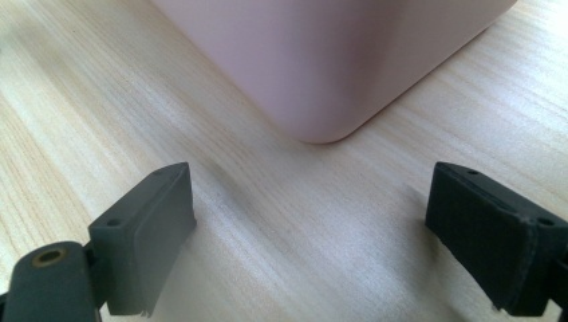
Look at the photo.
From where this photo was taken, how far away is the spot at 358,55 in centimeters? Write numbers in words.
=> eight centimetres
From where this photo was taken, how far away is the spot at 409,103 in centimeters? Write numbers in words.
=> thirteen centimetres
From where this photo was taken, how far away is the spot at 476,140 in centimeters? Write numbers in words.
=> twelve centimetres
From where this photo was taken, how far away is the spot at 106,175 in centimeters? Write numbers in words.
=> eleven centimetres
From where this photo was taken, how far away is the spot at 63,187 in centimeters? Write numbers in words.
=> eleven centimetres
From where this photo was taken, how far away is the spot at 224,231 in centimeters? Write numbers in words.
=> ten centimetres
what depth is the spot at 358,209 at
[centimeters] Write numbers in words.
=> eleven centimetres
